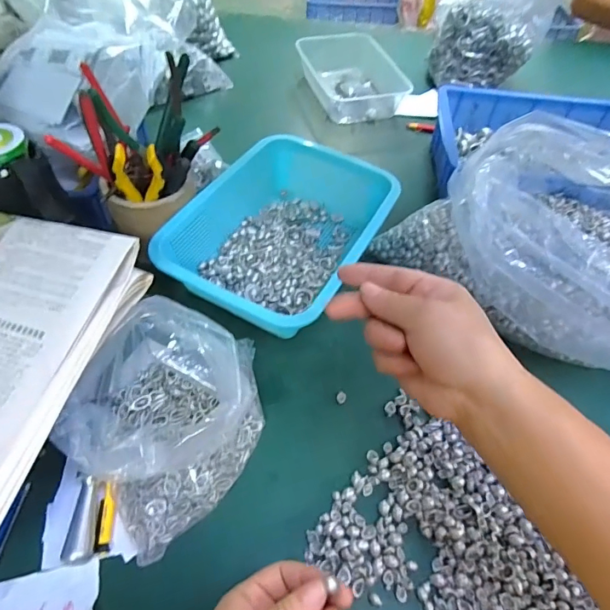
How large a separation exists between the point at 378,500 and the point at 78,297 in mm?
296

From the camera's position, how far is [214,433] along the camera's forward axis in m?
0.37

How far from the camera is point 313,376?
439mm

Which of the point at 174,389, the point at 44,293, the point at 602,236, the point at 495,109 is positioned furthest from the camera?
the point at 495,109

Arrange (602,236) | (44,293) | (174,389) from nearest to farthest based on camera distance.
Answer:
(44,293), (174,389), (602,236)

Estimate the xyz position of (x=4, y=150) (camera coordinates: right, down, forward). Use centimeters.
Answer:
(-25.6, -13.1, 36.4)

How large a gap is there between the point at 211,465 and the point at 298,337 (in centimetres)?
16.0

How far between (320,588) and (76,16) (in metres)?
0.68

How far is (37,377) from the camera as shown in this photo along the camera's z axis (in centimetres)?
30.2

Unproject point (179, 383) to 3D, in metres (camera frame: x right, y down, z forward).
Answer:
(-0.112, 0.070, 0.382)

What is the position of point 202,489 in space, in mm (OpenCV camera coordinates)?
(-86, 154, 356)

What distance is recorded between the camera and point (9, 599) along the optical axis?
316 millimetres

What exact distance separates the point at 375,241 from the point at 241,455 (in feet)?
0.98

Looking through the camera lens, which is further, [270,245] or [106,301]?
[270,245]

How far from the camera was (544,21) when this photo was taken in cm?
73.5

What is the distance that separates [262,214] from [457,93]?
0.36 metres

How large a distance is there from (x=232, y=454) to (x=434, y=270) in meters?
0.29

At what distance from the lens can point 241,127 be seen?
704 millimetres

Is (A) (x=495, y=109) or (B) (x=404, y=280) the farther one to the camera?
(A) (x=495, y=109)

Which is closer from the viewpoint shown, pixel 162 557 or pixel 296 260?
pixel 162 557

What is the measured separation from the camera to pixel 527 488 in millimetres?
241

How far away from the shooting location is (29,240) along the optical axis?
1.179ft

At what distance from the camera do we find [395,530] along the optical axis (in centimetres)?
35.2
